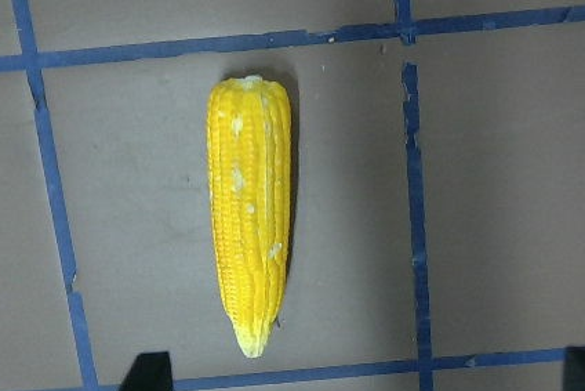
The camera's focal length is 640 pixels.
<question>Distance the end effector must still advance to draw level with the corn located at <251, 216>? (in centimeters) Roughly is fine. Spell it out.</question>
<answer>Twenty-three centimetres</answer>
<question>Operator check: the corn located at <251, 216> left or right of TCP?</question>
<answer>Left</answer>
